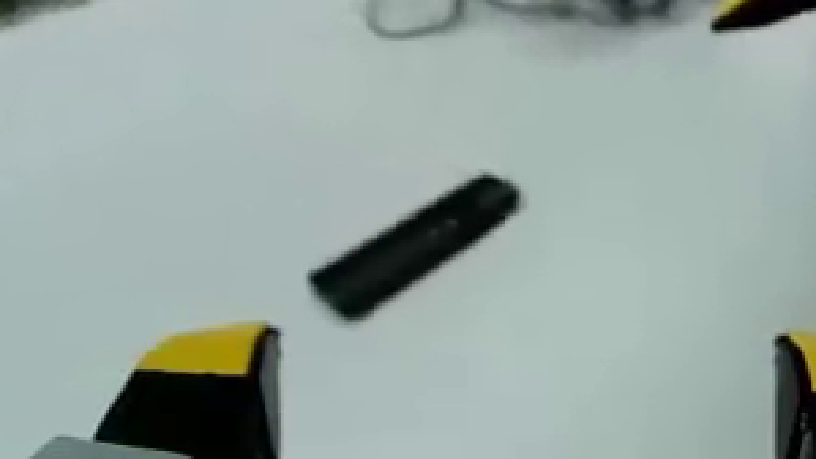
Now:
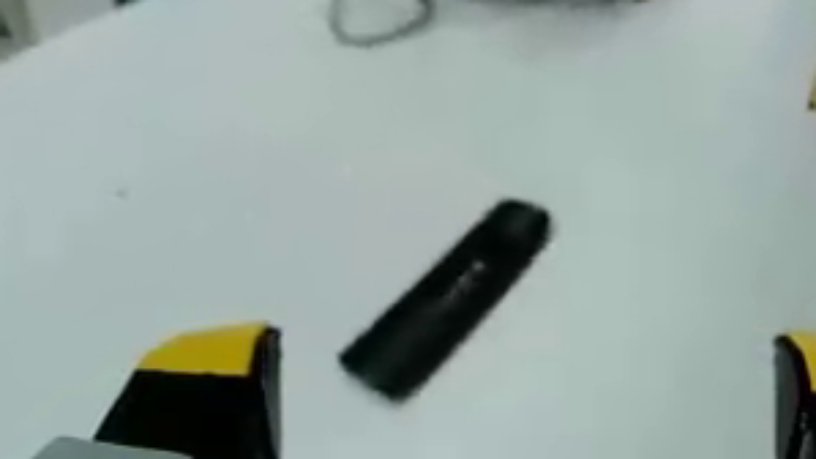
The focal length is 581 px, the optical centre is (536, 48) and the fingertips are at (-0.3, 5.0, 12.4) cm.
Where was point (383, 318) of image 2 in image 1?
[356, 252]
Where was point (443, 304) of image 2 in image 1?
[411, 247]
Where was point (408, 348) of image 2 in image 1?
[372, 277]
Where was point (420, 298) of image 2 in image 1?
[392, 240]
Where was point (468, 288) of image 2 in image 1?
[437, 238]
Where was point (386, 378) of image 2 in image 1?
[347, 300]
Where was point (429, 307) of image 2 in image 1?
[399, 248]
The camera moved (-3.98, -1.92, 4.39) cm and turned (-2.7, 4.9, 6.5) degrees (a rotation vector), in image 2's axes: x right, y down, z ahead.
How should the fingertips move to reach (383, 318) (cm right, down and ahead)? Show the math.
Same point in image 1: (356, 252)
Lens distortion: too large to triangulate
Estimated depth ≈ 26.0 cm
Right of the camera ≈ -7.6 cm
Down from the camera ≈ 13.4 cm
From the fingertips = (right, down, depth) − fingertips = (-7.6, 13.4, 26.0) − (-0.3, 5.0, 12.4) = (-7.3, 8.4, 13.6) cm
Between the fingers? no
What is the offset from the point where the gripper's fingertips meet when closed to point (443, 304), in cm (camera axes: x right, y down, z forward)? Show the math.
Same point in image 1: (411, 247)
Lens distortion: too large to triangulate
Estimated depth ≈ 27.1 cm
Right of the camera ≈ -4.7 cm
Down from the camera ≈ 12.9 cm
From the fingertips = (right, down, depth) − fingertips = (-4.7, 12.9, 27.1) − (-0.3, 5.0, 12.4) = (-4.4, 7.9, 14.7) cm
Between the fingers? no
